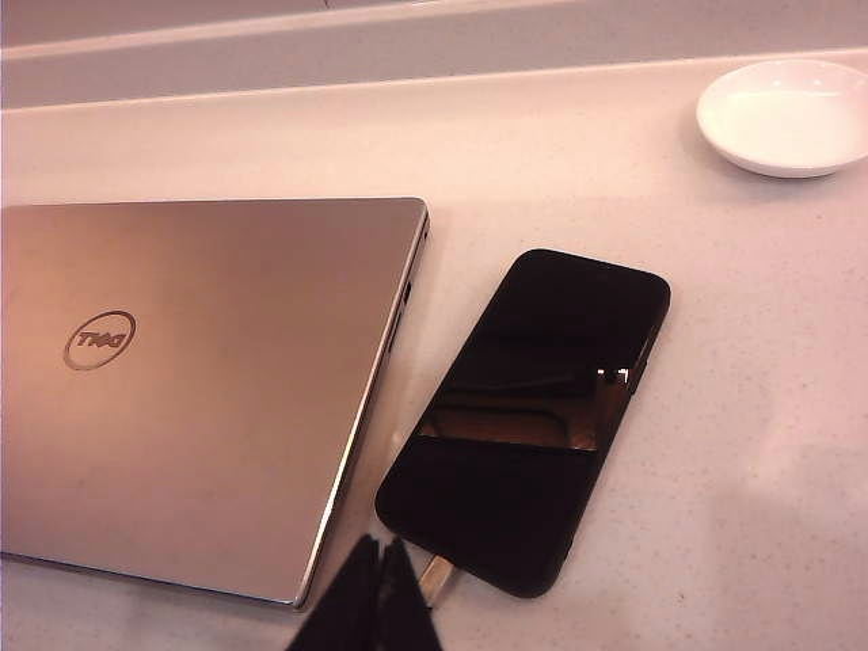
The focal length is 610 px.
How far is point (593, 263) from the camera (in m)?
0.313
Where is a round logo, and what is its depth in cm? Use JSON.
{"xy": [103, 338], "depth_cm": 33.5}
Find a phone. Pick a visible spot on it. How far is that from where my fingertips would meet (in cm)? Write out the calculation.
Where the fingertips would meet: at (384, 563), depth ≈ 9.6 cm
Phone: at (486, 487), depth ≈ 25.0 cm
Ahead = object depth - fingertip depth = 25.0 - 9.6 = 15.4 cm
Right of the fingertips ≈ 2.7 cm
Down from the fingertips ≈ 2.9 cm
Straight-line distance = √(ahead² + right² + down²) = √(15.4² + 2.7² + 2.9²) = 15.9 cm
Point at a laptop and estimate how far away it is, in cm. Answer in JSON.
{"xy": [197, 346], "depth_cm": 31.8}
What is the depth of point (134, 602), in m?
0.260
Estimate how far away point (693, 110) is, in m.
0.395
